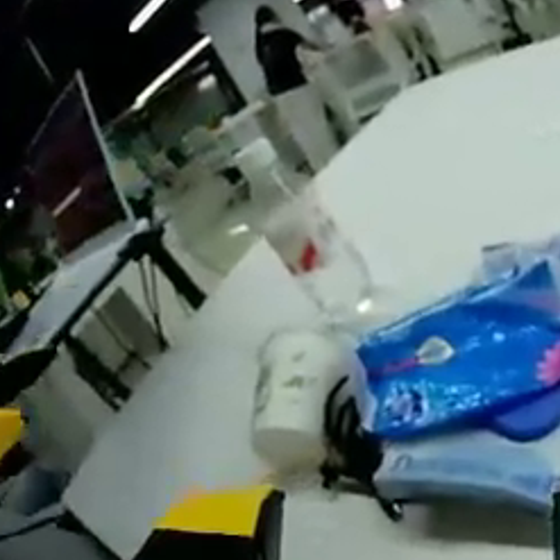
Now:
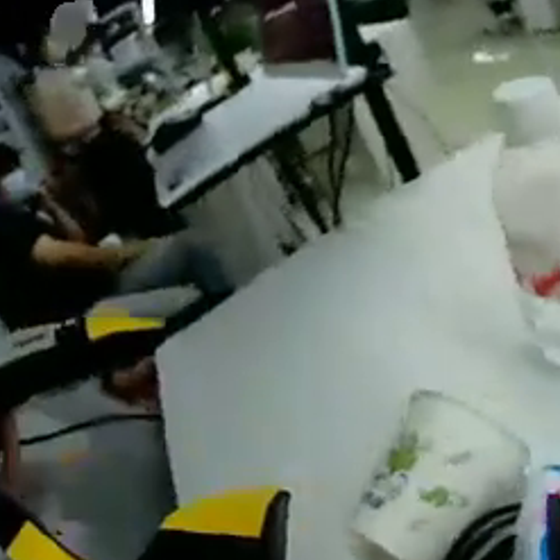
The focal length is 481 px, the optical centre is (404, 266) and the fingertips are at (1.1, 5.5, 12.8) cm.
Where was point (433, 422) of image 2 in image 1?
[273, 346]
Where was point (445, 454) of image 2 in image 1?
[289, 357]
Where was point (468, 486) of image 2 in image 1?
[314, 371]
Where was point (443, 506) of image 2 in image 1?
[303, 388]
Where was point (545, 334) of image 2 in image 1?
[334, 310]
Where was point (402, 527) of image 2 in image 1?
[282, 408]
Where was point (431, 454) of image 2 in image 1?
[280, 362]
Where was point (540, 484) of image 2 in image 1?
[353, 343]
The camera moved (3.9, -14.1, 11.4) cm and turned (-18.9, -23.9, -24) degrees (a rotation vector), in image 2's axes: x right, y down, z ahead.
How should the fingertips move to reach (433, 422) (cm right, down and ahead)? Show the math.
Same point in image 1: (273, 346)
Lens distortion: small
Corrected for the turn = (273, 346) rotated by (18.9, 23.9, 24) degrees = (486, 171)
Shift in y = 171 - 422 = -251 px
Pixels from centre = 171 - 266 = -95 px
Depth = (focal length * move down - pixels from centre * move ahead) / shift = (481 * (-14.1) - (-95) * 11.4) / (-251) = (-6782.1 - (-1083)) / (-251) = -5699.1 / (-251) = 22.7 cm
Right of the camera ~ 1.4 cm
Down from the camera ~ 7.7 cm
From the fingertips = (right, down, depth) - fingertips = (1.4, 7.7, 22.7) - (1.1, 5.5, 12.8) = (0.3, 2.2, 9.9) cm
Would closing now pinch that exact spot? no
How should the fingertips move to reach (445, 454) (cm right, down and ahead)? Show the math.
Same point in image 1: (289, 357)
Lens distortion: small
Corrected for the turn = (289, 357) rotated by (18.9, 23.9, 24) degrees = (495, 187)
Shift in y = 187 - 454 = -267 px
Pixels from centre = 187 - 266 = -79 px
Depth = (focal length * move down - pixels from centre * move ahead) / shift = (481 * (-14.1) - (-79) * 11.4) / (-267) = (-6782.1 - (-900.6)) / (-267) = -5881.5 / (-267) = 22.0 cm
Right of the camera ~ 2.0 cm
Down from the camera ~ 9.1 cm
From the fingertips = (right, down, depth) - fingertips = (2.0, 9.1, 22.0) - (1.1, 5.5, 12.8) = (0.9, 3.6, 9.2) cm
Would closing now pinch that exact spot? no
